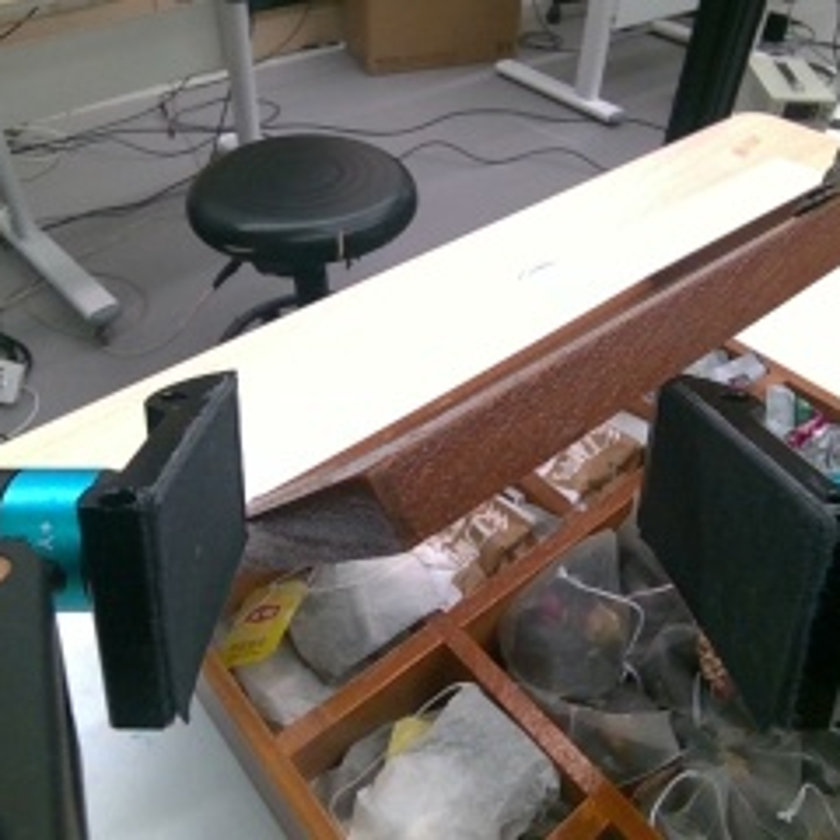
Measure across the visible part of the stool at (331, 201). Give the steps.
Real size: about 27.3 cm
Edges: (219, 248), (403, 172)
Size in the image = sqrt((403 - 219)^2 + (248 - 172)^2) = 199 px
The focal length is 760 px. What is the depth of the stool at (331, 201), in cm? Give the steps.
Depth = focal length * real size / size in the image = 760 * 27.3 / 199 = 104.3 cm
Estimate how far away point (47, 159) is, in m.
2.043
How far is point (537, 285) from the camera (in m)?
0.455
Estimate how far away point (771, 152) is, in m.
0.606
